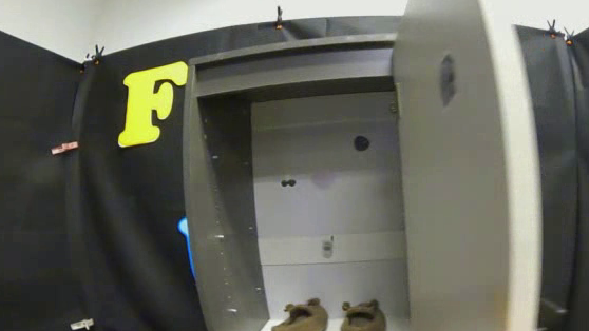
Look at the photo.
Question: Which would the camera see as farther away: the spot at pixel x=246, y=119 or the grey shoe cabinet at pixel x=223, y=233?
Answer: The spot at pixel x=246, y=119.

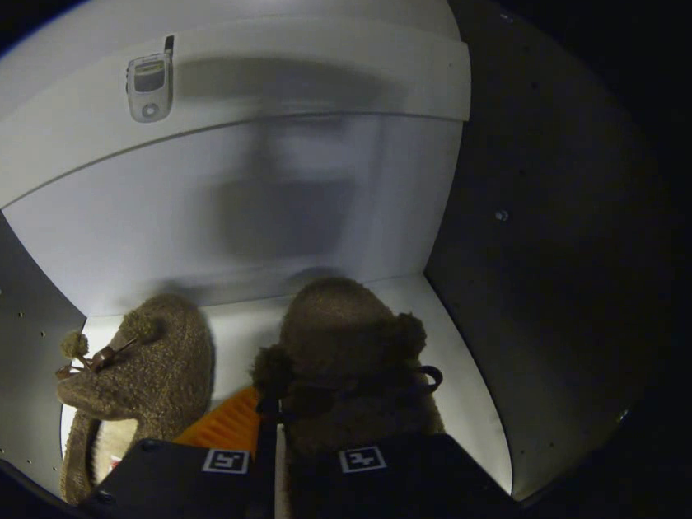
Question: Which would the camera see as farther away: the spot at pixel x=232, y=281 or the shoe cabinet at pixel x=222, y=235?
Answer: The spot at pixel x=232, y=281.

